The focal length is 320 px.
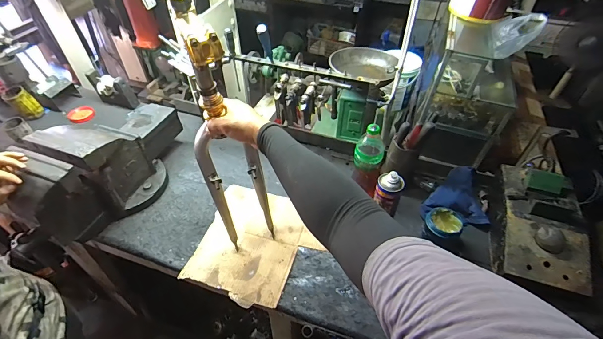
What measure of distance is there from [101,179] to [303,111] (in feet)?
1.906

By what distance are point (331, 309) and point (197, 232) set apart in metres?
0.443

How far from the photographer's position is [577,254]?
751 millimetres

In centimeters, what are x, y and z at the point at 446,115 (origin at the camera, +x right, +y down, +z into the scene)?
(45.9, -17.2, 100.3)

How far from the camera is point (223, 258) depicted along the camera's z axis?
2.830 ft

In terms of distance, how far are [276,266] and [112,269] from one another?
0.789 metres

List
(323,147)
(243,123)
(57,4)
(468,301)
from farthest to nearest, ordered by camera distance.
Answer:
(57,4)
(323,147)
(243,123)
(468,301)

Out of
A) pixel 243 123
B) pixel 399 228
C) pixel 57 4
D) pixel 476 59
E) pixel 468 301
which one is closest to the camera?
pixel 468 301

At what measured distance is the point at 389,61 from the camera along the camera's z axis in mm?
1159

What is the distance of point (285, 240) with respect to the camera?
36.21 inches

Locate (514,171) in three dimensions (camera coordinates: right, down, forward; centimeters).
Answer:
(61.7, 0.5, 91.3)

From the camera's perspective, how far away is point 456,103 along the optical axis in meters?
1.032

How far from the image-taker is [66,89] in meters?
1.332

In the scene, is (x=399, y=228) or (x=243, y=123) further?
(x=243, y=123)

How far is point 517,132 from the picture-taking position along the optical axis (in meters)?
1.215

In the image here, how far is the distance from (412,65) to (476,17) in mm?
397

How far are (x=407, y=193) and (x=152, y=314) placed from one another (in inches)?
50.95

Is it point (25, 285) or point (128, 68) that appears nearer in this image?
point (25, 285)

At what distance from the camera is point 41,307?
0.725 meters

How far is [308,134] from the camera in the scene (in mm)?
1152

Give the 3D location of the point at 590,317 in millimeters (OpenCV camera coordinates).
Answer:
(654, 336, 710)

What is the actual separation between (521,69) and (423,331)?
1629mm

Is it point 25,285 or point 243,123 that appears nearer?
point 243,123
